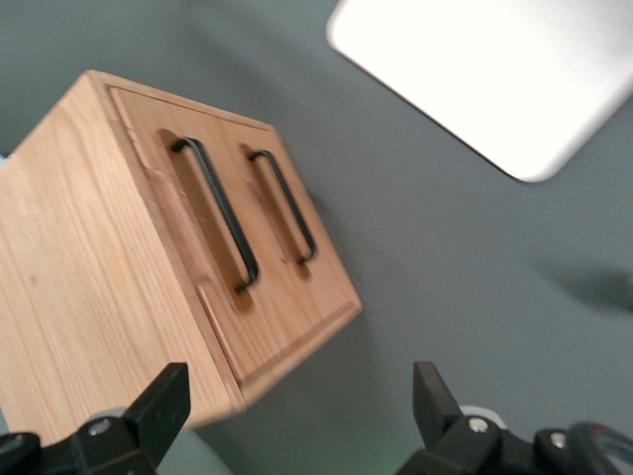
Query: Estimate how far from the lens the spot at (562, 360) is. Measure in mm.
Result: Close to 505 millimeters.
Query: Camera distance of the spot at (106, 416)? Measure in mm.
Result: Roughly 100 millimeters from the viewpoint.
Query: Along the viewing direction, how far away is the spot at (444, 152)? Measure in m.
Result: About 0.537 meters.
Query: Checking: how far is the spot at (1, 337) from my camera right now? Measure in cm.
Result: Approximately 44.6 centimeters.
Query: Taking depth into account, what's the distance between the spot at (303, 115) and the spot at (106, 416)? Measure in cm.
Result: Somewhere around 57.7 centimeters.
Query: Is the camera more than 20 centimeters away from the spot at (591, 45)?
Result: yes
